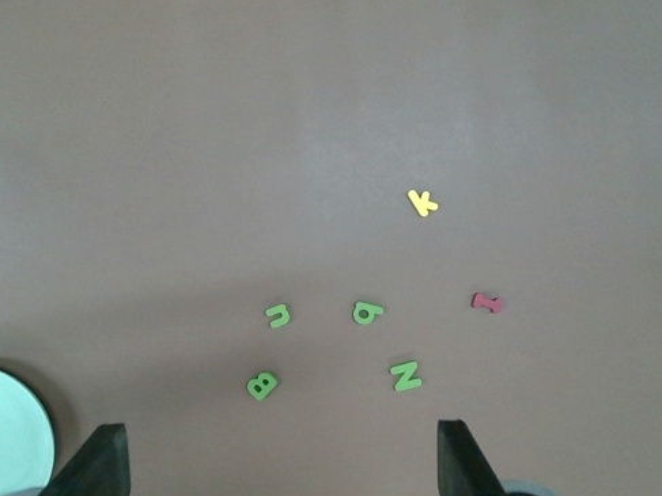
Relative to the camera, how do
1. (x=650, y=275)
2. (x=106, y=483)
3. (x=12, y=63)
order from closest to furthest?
(x=106, y=483) → (x=12, y=63) → (x=650, y=275)

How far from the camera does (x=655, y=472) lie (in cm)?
63.2

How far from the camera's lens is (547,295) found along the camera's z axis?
2.016 ft

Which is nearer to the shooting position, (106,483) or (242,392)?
(106,483)

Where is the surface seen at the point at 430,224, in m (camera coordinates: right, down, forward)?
(0.113, -0.027, 0.605)

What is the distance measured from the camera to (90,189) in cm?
59.0

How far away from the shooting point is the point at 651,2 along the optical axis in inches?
23.49

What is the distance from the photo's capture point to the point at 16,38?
22.72 inches

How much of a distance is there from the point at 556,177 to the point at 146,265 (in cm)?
48.1

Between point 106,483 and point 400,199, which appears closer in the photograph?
point 106,483

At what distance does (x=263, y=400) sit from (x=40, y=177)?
36.2 centimetres

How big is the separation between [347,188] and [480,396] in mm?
288

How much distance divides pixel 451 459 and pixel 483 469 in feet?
0.039

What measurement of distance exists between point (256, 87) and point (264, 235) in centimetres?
16.8

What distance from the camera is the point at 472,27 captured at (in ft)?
1.944

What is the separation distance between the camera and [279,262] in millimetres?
602

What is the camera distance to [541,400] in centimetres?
62.2

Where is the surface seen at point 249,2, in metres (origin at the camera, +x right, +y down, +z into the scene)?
(-0.092, -0.277, 0.583)

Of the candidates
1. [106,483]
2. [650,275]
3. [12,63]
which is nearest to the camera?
[106,483]

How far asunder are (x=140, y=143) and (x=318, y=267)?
0.246m

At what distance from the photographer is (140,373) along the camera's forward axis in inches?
23.82

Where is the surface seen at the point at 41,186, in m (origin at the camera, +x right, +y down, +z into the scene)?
(-0.330, -0.070, 0.588)

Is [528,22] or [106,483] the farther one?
[528,22]
